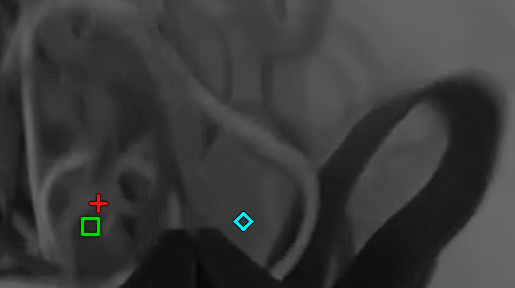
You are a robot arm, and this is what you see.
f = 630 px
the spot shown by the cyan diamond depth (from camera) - 15.3 cm
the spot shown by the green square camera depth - 12.6 cm
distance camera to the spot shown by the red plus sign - 12.5 cm
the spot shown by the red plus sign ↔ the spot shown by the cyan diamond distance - 4.0 cm
